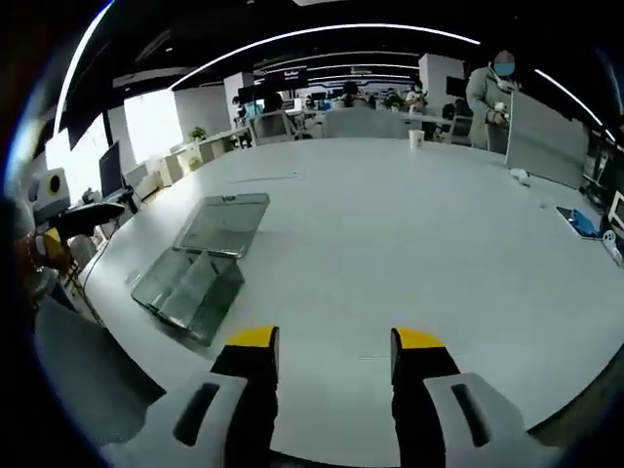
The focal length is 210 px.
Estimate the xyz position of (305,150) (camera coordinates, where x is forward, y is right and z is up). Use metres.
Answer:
(0.861, -0.098, 0.389)

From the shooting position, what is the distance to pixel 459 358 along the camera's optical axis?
146mm

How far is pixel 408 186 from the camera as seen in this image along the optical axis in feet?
1.525

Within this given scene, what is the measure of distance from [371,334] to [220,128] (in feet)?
21.104

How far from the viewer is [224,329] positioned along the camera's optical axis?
0.664 feet

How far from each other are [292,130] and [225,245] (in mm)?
2036

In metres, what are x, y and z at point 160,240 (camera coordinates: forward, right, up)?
(0.386, -0.416, -0.008)

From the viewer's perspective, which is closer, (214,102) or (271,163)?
(271,163)

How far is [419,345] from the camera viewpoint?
81 millimetres

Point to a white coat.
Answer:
(492,93)

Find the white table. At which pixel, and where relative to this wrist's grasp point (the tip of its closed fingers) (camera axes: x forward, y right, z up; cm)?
(410, 244), offset (16.6, 11.6, 4.5)

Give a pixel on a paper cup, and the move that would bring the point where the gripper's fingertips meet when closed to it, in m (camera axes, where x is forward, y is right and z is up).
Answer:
(417,139), offset (0.630, 0.381, 0.478)

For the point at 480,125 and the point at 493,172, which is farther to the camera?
the point at 480,125

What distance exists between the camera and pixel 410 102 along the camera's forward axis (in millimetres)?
2965

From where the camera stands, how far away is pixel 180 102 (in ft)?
10.951

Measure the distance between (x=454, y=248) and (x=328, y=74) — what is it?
6.397m

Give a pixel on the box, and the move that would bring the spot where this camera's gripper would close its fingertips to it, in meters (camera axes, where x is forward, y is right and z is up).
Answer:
(190, 285), offset (0.077, -0.178, -0.003)

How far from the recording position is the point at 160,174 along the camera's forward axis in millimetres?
3319

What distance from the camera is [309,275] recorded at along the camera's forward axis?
0.264 m

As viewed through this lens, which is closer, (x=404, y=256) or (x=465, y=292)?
(x=465, y=292)

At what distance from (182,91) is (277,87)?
3.561m
